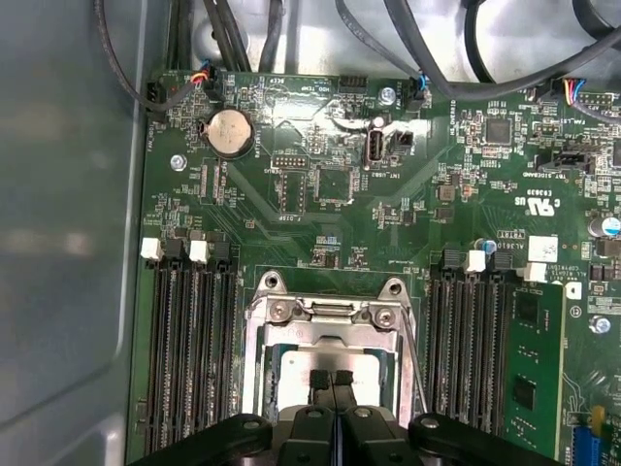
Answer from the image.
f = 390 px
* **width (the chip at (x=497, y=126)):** 1 centimeter
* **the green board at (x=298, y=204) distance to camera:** 18 centimeters
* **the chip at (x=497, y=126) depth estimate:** 17 centimeters
